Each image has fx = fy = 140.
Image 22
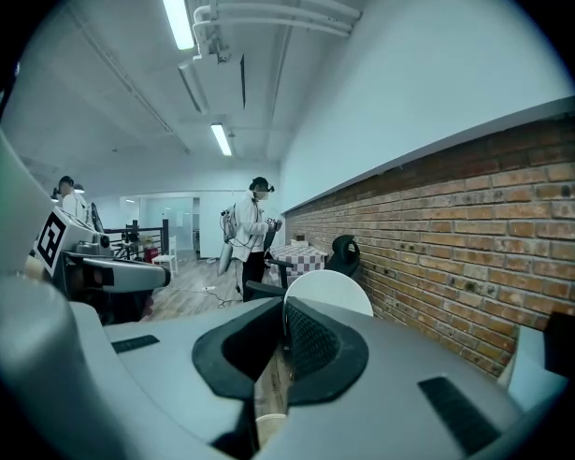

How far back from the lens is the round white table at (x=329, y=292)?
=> About 12 centimeters
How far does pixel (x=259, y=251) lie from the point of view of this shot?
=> About 154 centimeters
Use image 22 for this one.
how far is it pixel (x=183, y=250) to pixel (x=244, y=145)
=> About 369 centimeters
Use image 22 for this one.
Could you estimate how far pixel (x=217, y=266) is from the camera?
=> About 340 centimeters
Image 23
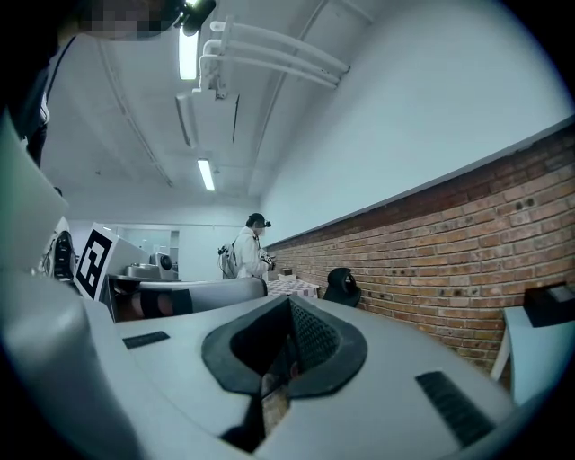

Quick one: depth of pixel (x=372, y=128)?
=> About 74 centimeters
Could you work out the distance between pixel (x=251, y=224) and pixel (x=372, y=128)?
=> About 144 centimeters
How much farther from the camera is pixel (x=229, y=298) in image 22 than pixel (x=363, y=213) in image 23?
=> 85 centimeters
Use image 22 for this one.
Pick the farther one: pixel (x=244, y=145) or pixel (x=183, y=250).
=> Pixel (x=183, y=250)
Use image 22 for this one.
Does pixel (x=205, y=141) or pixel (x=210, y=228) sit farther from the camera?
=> Pixel (x=210, y=228)
